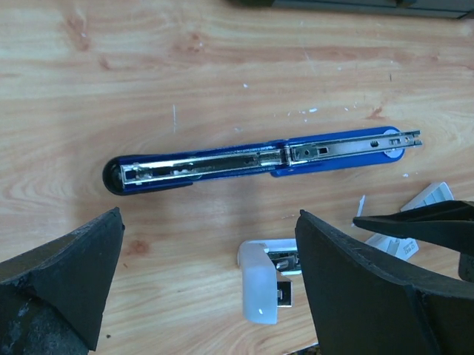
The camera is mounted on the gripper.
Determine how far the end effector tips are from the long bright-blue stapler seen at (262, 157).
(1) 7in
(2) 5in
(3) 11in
2
